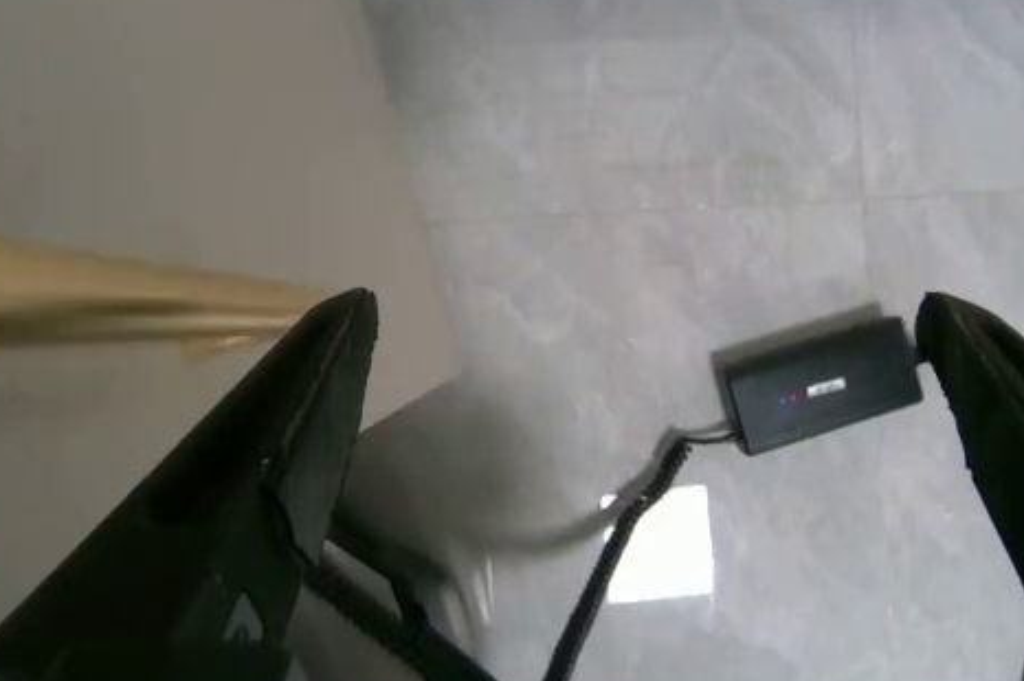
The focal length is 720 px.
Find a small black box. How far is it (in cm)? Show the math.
Position in the image: (838, 376)
Edges: (808, 340), (834, 428)
Apparent span = sqrt((834 - 808)**2 + (428 - 340)**2) = 92 px
Physical span ~ 9.7 cm
Distance = focal length * physical span / apparent span = 720 * 9.7 / 92 = 75.9 cm
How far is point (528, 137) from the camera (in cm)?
77.7
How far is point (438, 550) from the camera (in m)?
0.78
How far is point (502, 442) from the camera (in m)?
0.78
